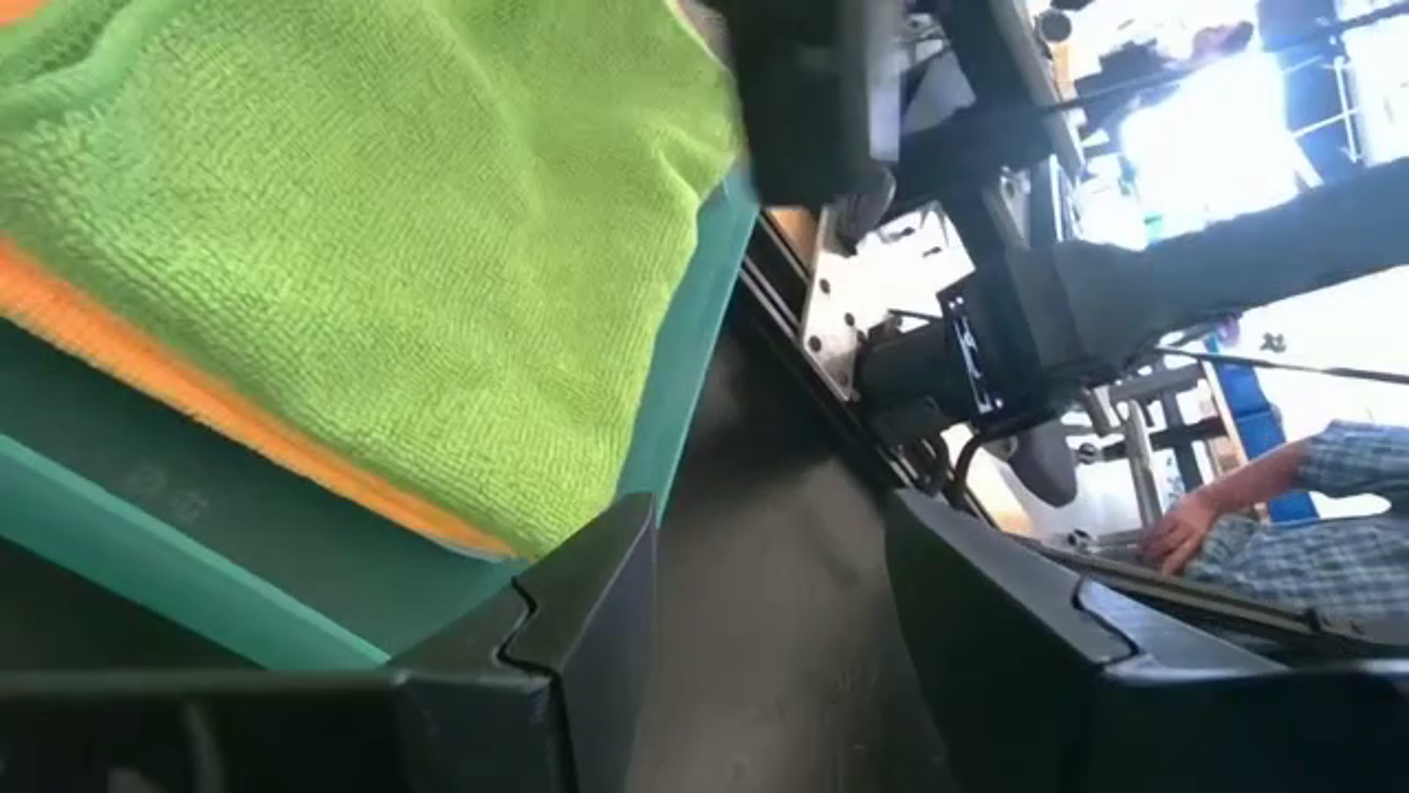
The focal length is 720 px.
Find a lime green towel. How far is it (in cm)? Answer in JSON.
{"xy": [368, 188], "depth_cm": 17.5}
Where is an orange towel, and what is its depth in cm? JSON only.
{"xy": [51, 309], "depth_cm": 12.3}
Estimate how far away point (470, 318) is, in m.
0.188
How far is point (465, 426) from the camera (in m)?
0.173
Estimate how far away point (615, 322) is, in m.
0.229
